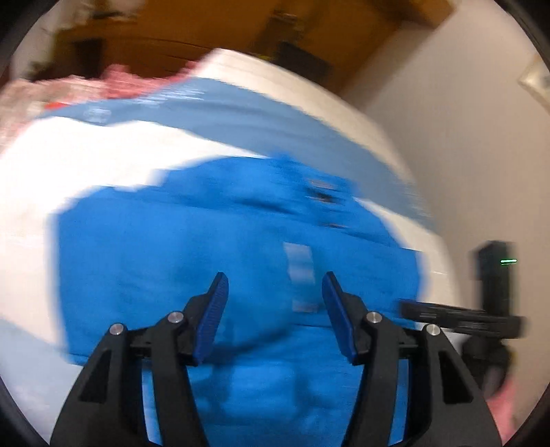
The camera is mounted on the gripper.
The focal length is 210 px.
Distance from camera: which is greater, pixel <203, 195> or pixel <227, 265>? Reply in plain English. Depth comparison of pixel <203, 195> and pixel <227, 265>: the farther is pixel <203, 195>.
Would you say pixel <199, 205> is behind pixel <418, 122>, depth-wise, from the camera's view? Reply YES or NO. NO
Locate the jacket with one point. <206, 248>
